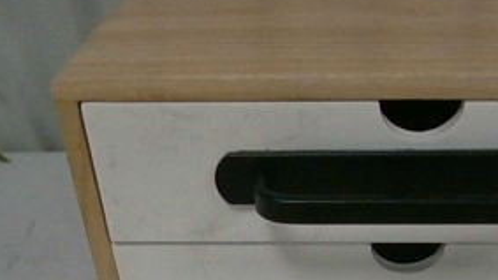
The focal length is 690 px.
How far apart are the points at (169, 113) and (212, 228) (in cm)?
6.8
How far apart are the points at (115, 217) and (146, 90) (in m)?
0.073
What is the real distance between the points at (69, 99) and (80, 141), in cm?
2.2
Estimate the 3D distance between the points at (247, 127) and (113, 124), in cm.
6.3
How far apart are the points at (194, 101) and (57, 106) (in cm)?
6.6
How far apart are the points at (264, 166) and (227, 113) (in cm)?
3.1
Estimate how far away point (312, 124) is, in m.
0.326
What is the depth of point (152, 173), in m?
0.336
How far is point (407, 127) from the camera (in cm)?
33.4
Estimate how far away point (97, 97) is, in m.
0.323
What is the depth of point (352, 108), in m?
0.317
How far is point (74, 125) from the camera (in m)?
0.332
